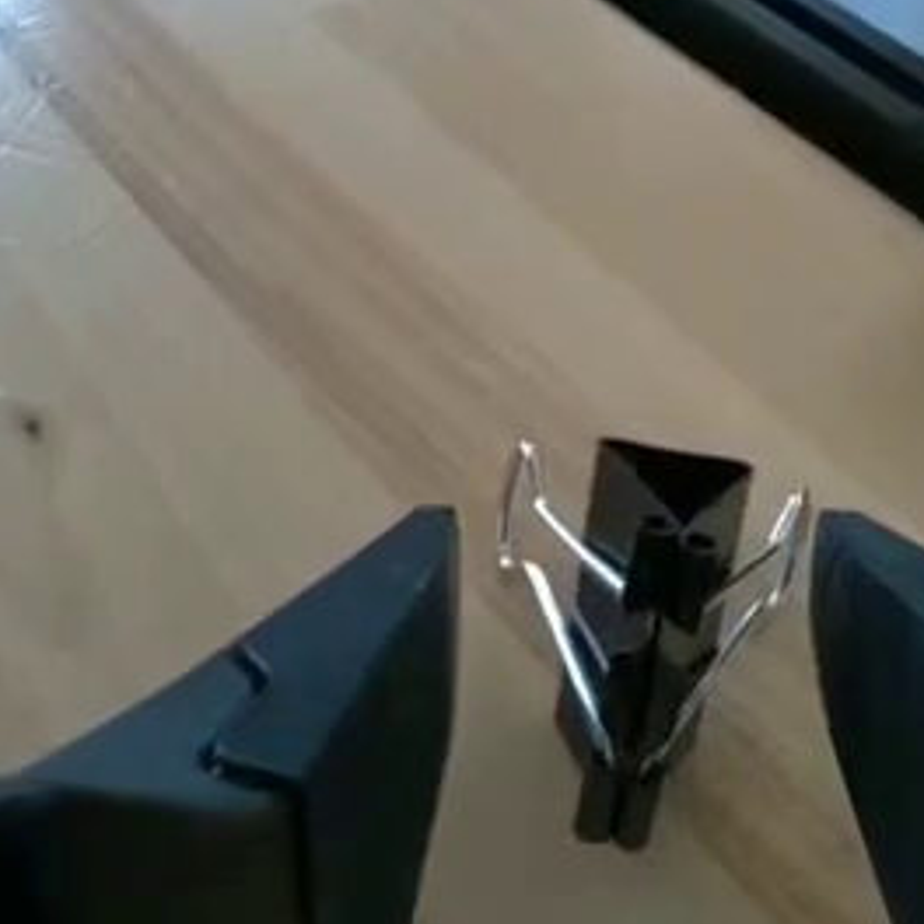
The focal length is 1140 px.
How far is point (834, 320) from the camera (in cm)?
16.2
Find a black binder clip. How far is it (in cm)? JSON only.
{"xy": [645, 631], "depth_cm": 10.0}
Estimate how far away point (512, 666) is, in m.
0.126
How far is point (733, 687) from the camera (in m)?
0.126
